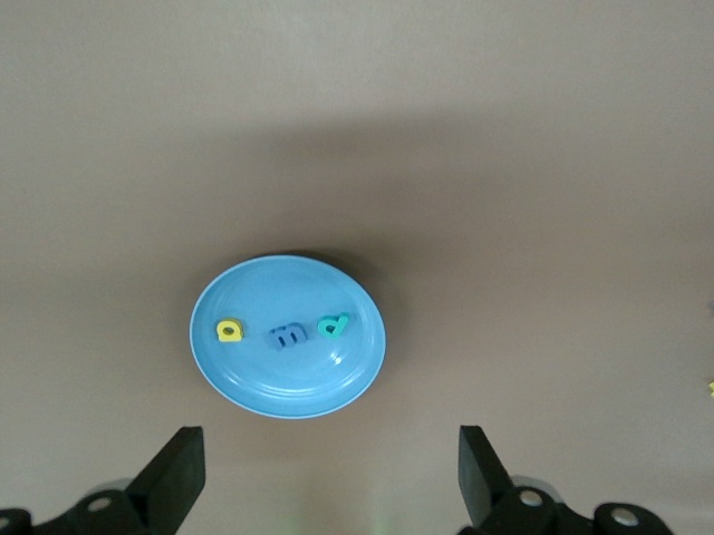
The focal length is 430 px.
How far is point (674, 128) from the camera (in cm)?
38.4
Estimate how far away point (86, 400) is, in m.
0.496
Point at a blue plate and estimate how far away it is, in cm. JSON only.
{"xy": [298, 353], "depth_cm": 46.9}
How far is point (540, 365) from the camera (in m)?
0.492
